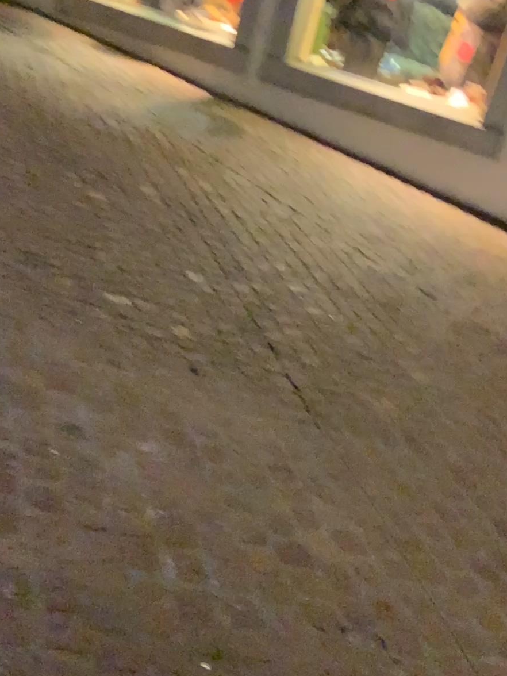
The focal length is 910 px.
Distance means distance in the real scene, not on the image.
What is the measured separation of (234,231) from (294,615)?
2.80 meters

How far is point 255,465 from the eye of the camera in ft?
8.62

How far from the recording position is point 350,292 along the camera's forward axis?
441cm

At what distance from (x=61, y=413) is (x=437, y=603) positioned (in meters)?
1.11

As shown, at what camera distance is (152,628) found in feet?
6.15

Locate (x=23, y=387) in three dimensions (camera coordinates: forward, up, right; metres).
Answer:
(2.54, -0.14, -0.64)

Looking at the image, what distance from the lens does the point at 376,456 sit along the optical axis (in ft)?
9.79

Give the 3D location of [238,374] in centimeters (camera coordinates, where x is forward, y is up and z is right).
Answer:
(315, -13, -5)

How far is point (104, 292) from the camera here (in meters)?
3.36

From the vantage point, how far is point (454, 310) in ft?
15.6

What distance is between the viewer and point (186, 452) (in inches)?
100

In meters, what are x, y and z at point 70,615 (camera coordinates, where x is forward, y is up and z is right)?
(1.82, -0.56, -0.37)

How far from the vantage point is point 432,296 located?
4.82 meters

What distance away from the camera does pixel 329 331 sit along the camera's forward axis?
385 cm
